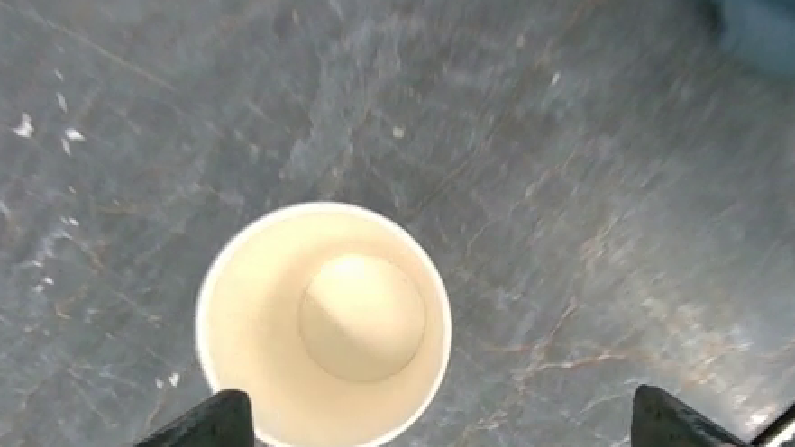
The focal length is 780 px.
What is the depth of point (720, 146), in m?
0.373
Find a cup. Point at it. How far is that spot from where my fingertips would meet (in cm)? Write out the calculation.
Where the fingertips would meet: pixel (438, 408), depth ≈ 14.9 cm
Cup: pixel (343, 316), depth ≈ 37.0 cm
Ahead = object depth - fingertip depth = 37.0 - 14.9 = 22.1 cm
Right of the fingertips ≈ -4.8 cm
Down from the fingertips ≈ -1.6 cm
Distance = sqrt(ahead^2 + right^2 + down^2) = sqrt(22.1^2 + (-4.8)^2 + (-1.6)^2) = 22.7 cm
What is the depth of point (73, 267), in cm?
38.2
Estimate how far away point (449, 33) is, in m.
0.374
